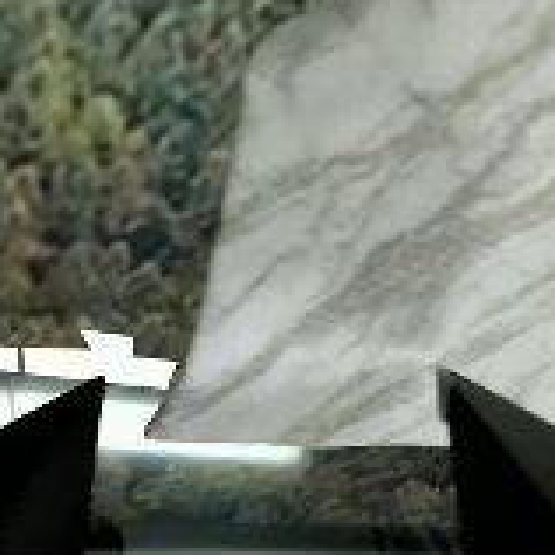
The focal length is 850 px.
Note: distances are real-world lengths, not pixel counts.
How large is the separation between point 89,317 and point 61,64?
0.158 ft

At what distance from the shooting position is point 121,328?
16.1 cm

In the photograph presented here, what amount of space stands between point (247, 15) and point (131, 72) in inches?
0.84

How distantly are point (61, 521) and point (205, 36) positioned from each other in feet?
0.262

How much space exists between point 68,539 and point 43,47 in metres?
0.076

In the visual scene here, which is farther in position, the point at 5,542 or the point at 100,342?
the point at 100,342

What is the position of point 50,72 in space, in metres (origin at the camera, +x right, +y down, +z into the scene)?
(-0.036, -0.033, 0.135)

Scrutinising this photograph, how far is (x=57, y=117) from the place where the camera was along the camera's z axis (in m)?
0.139

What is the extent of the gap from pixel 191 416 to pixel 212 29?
7.9cm

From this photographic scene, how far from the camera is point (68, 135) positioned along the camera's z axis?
141 mm

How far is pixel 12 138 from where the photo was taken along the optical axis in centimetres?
13.8

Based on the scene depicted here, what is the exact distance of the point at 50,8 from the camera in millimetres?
130

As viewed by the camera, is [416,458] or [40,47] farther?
[416,458]

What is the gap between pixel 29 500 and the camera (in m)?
0.105

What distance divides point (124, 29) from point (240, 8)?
0.76 inches

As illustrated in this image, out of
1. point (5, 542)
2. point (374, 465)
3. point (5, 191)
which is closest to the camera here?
point (5, 542)

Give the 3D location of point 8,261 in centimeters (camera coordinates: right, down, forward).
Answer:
(-4.8, -0.3, 14.8)

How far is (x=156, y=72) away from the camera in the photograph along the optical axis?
0.140 m

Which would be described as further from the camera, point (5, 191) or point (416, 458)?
point (416, 458)

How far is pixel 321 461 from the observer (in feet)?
0.636

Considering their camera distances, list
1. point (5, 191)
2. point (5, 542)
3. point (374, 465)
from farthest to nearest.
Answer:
point (374, 465) → point (5, 191) → point (5, 542)

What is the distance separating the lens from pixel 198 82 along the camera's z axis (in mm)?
142

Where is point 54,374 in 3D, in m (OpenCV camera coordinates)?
(-0.043, 0.019, 0.162)
